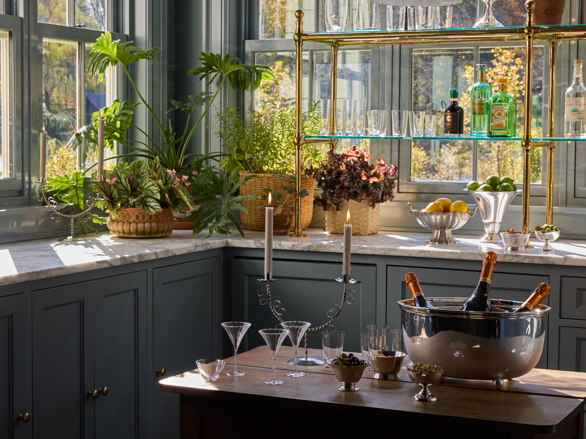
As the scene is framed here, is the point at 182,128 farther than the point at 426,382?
Yes

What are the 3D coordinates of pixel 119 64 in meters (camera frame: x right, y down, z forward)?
(-0.88, -0.79, 3.79)

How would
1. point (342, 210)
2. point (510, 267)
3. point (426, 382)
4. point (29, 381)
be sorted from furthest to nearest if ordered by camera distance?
point (342, 210) → point (510, 267) → point (29, 381) → point (426, 382)

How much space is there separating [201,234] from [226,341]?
1.69 ft

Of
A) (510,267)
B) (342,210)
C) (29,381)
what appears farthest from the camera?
(342,210)

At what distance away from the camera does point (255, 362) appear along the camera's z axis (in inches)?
73.3

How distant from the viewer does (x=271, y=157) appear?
3.69 metres

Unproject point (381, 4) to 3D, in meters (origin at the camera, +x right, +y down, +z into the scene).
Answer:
(0.41, -1.00, 3.46)

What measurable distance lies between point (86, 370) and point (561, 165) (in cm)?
235

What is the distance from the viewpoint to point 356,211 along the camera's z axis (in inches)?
137

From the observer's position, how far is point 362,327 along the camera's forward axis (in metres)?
3.15

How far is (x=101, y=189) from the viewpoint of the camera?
316cm

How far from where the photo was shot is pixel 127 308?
276 centimetres

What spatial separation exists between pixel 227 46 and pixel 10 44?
1.17 m

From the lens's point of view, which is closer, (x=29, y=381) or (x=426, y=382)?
(x=426, y=382)

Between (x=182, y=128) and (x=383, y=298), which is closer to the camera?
(x=383, y=298)

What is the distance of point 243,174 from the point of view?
3627 mm

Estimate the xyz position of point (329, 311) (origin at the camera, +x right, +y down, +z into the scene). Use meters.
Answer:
(0.15, 0.37, 3.03)

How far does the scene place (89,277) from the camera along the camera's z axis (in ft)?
8.44

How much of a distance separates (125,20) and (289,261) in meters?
1.57

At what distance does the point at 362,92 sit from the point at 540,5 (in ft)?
3.12

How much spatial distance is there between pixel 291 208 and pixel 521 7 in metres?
1.46

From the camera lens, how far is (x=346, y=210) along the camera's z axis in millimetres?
3535
